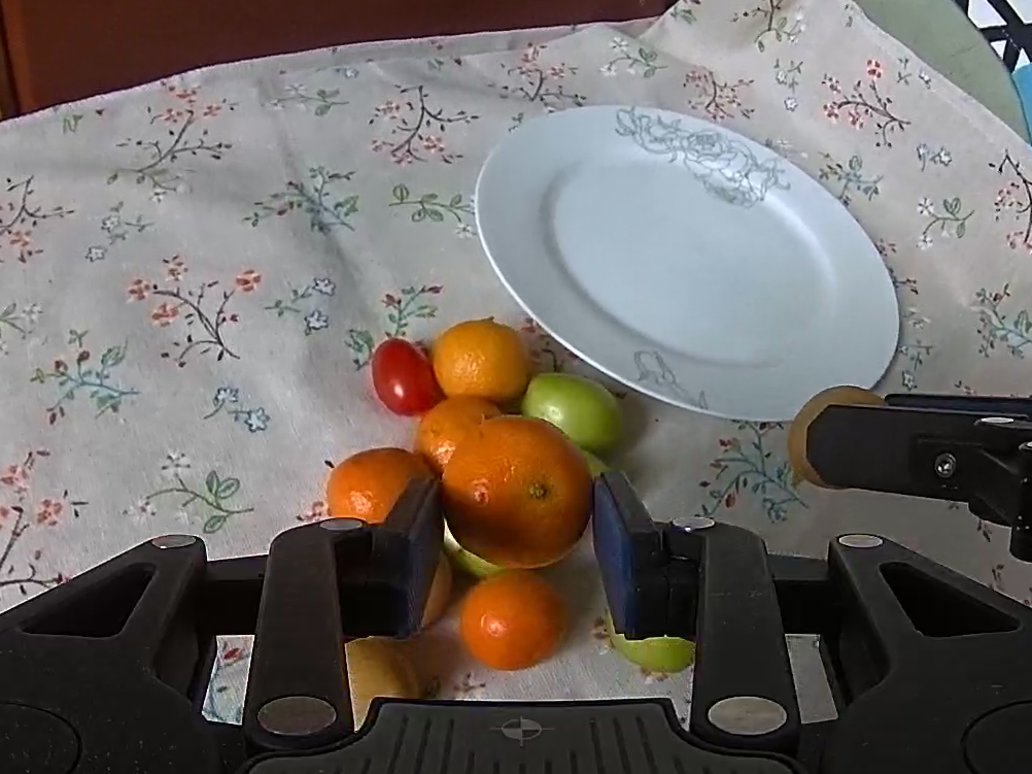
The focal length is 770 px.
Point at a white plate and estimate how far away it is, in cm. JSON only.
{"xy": [674, 251], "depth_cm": 34.3}
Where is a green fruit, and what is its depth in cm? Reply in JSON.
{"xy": [576, 405], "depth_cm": 25.0}
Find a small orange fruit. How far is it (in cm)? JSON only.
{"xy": [513, 619], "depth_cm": 19.3}
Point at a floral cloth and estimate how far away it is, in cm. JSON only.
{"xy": [49, 340], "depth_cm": 24.8}
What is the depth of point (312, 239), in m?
0.307
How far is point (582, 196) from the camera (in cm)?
35.6
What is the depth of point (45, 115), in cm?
32.5
